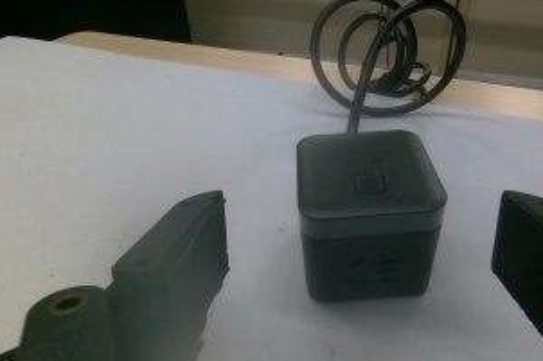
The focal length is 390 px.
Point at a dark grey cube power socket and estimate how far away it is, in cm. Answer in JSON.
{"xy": [371, 191], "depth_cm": 15.7}
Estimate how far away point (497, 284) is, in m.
0.187
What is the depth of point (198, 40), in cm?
163.1
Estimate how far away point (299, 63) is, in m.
0.457
